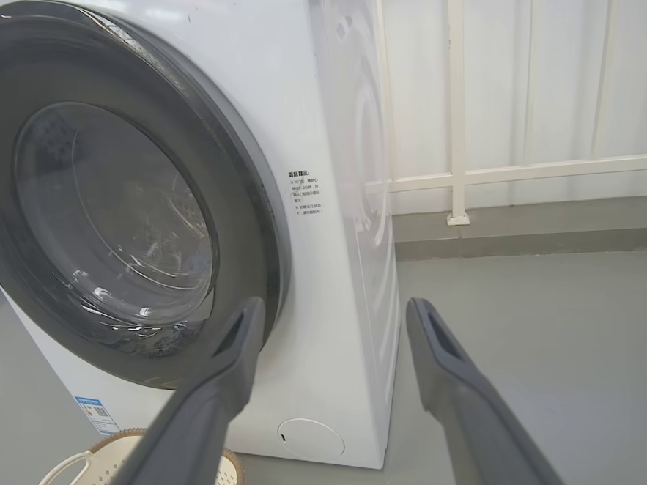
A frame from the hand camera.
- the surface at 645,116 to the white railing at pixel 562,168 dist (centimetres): 23.0
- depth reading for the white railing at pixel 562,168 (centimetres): 99.6
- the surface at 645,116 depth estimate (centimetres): 90.8
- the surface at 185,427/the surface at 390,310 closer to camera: surface at 185,427
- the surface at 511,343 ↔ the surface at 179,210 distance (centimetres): 69.4
